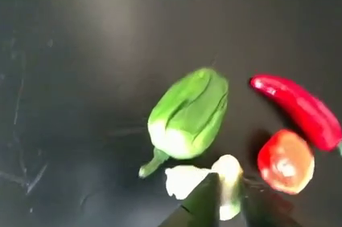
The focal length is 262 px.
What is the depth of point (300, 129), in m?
0.128
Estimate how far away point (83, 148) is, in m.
0.107
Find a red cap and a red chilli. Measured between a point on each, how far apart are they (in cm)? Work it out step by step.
Red cap: pixel (287, 161), depth ≈ 10.6 cm
Red chilli: pixel (303, 111), depth ≈ 11.7 cm
Difference in the image plane ≈ 2.4 cm
Depth difference = 11.7 − 10.6 = 1.1 cm
Straight-line distance = √(difference in the image plane² + depth difference²) = √(2.4² + 1.1²) = 2.6 cm
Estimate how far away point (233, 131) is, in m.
0.122
